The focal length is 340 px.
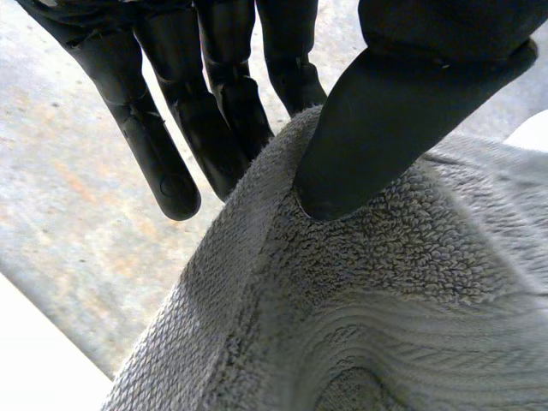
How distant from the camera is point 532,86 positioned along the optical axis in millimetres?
910

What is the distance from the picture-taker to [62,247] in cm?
69.3

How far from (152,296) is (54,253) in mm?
218

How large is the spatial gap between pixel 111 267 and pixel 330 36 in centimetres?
72.3

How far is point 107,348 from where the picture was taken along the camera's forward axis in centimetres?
70.9

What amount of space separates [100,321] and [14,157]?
1.248ft

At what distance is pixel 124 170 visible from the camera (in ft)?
2.35

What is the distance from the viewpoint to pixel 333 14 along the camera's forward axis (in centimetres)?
79.5

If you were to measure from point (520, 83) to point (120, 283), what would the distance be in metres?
1.13

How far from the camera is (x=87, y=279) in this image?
27.64 inches

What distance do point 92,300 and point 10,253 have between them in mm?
183

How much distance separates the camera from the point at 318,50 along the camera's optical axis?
794mm

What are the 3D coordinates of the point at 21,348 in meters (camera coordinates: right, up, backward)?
(-0.503, -0.280, -0.663)

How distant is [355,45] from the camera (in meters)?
0.81

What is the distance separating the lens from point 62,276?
69.3 cm

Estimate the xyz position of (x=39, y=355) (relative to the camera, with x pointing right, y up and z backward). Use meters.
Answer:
(-0.474, -0.298, -0.672)

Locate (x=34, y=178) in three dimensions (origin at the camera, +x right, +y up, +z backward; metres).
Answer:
(-0.492, 0.061, -0.682)

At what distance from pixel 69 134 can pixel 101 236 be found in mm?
222
